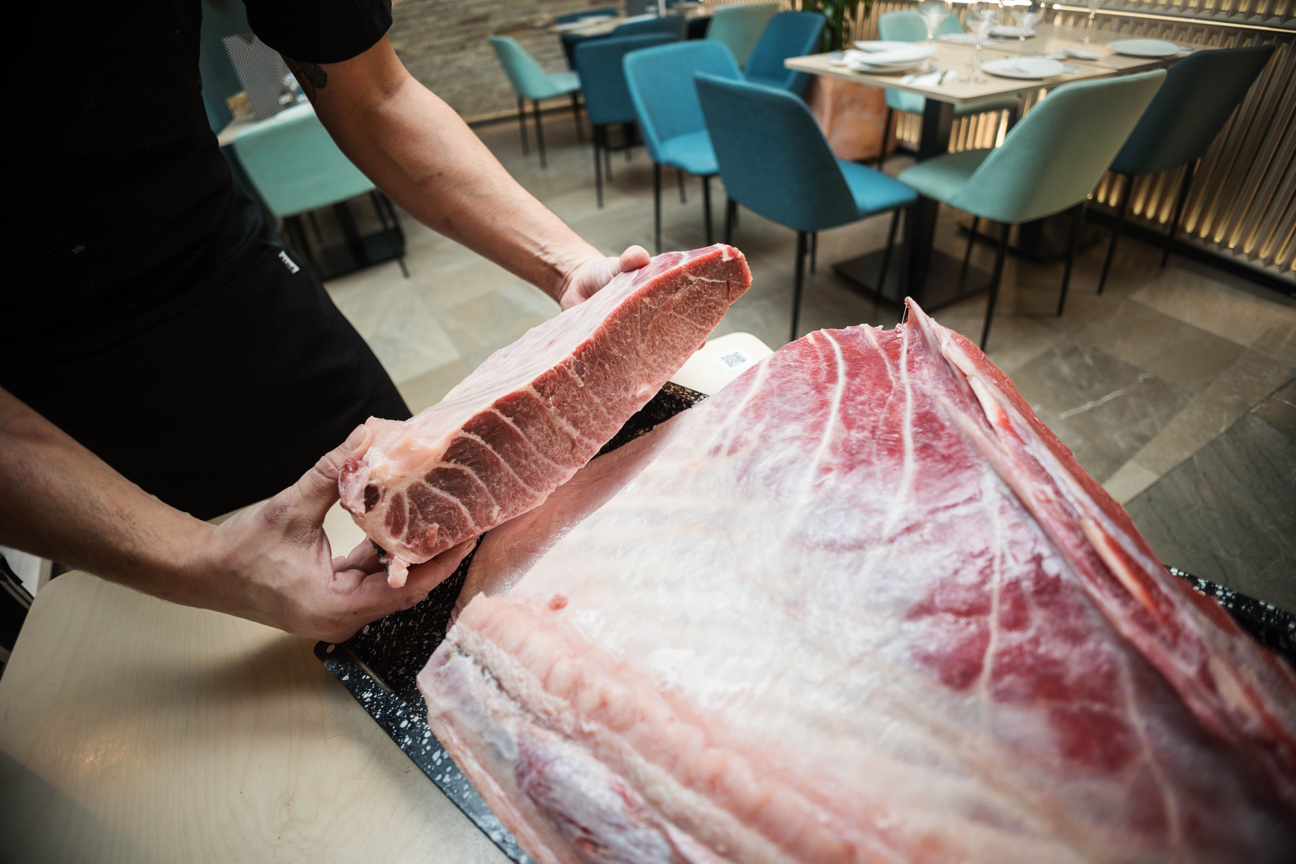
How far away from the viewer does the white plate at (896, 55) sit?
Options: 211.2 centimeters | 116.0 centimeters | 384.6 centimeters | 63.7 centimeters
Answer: 211.2 centimeters
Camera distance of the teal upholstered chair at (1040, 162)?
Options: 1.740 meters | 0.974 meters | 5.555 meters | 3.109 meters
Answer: 1.740 meters
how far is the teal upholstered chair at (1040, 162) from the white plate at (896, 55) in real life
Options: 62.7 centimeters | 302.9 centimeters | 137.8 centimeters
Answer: 62.7 centimeters
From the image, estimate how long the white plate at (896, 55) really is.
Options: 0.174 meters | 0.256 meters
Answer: 0.256 meters
